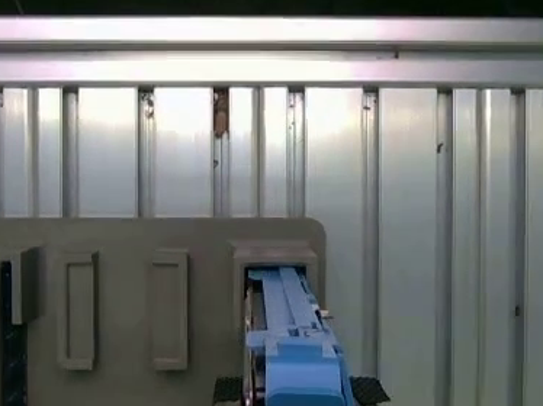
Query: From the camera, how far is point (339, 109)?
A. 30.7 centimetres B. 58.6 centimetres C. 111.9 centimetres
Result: A
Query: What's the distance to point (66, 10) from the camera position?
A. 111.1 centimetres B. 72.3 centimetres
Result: A
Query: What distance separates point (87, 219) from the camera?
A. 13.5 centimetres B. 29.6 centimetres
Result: B
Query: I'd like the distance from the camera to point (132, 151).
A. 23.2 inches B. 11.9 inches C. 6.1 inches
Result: B
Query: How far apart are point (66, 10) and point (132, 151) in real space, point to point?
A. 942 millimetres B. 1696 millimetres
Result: A
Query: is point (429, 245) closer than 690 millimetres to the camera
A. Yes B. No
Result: A
